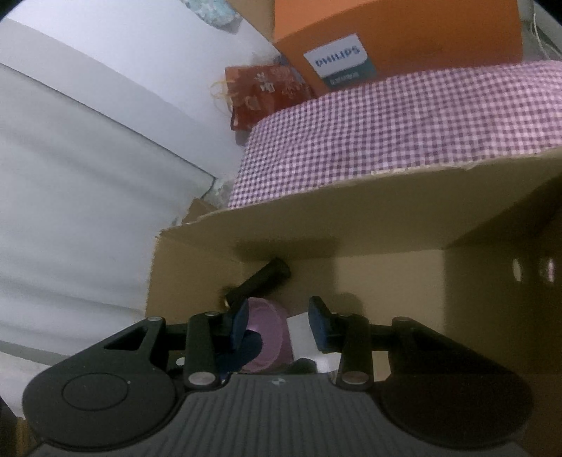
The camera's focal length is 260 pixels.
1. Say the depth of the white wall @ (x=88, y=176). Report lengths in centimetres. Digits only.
78.8
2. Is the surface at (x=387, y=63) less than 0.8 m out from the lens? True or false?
true
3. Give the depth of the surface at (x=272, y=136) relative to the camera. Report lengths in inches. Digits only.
13.4
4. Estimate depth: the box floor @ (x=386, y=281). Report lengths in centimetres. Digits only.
19.1
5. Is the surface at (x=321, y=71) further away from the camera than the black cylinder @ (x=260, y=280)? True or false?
true
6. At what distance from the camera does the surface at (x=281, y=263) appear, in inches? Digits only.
9.6
